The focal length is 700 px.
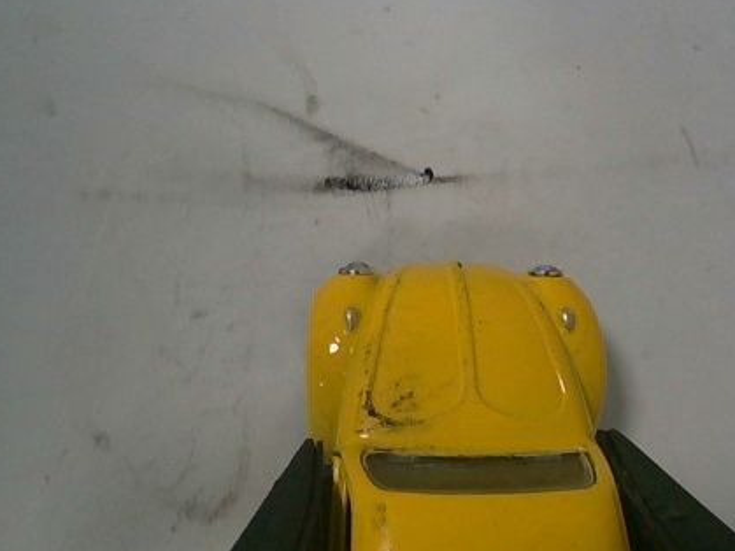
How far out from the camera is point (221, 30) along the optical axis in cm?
15.2

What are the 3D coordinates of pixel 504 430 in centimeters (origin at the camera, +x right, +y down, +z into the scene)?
(1.8, 2.0, 9.0)

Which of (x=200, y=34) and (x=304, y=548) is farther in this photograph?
(x=200, y=34)

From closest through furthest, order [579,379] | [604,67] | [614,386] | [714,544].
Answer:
1. [714,544]
2. [579,379]
3. [614,386]
4. [604,67]

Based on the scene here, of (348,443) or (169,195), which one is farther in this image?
(169,195)

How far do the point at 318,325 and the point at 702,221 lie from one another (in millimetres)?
87

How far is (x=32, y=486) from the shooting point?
0.113 meters

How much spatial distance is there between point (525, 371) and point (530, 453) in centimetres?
1.3

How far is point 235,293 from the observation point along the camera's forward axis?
12.9 centimetres

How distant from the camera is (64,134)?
13.9 cm

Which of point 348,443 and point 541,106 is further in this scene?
point 541,106

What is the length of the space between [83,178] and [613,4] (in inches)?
4.89

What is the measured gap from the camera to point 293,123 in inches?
5.69

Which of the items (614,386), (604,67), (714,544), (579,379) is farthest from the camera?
(604,67)

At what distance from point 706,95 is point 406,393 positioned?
11.0 centimetres

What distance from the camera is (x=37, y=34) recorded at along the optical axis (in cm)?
14.8

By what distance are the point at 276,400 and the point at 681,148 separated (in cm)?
10.1

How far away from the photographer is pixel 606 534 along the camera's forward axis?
0.079m

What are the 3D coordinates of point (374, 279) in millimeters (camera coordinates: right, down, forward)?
(1, 1, 112)

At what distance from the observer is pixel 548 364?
0.321ft

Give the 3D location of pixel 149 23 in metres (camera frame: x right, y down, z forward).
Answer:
(-0.047, -0.054, 0.151)

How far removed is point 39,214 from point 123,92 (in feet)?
0.102

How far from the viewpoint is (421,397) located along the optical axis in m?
0.093
